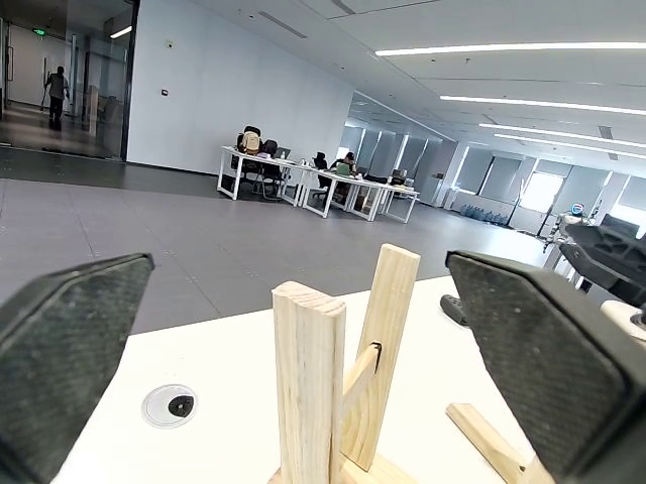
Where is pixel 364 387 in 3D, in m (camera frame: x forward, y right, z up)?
(0.213, 0.033, -0.095)

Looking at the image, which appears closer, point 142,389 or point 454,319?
point 142,389

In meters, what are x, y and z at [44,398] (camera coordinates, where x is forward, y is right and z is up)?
(0.067, -0.060, -0.033)

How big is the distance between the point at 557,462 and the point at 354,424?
0.20 meters

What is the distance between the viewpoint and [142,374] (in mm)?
367

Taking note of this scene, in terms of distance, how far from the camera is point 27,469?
0.206ft

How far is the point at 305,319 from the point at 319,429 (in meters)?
0.06

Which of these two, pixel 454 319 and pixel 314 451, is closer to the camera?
pixel 314 451

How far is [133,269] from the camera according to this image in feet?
0.31

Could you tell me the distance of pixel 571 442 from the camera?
64 millimetres

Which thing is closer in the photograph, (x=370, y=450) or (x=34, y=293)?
(x=34, y=293)

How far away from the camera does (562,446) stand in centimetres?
6.6

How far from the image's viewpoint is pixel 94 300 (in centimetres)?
7.9

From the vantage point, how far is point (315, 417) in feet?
0.48

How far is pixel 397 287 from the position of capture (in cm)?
20.9

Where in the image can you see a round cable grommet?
(170, 406)

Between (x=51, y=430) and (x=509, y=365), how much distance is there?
11.0cm

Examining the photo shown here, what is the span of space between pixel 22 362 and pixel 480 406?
556mm
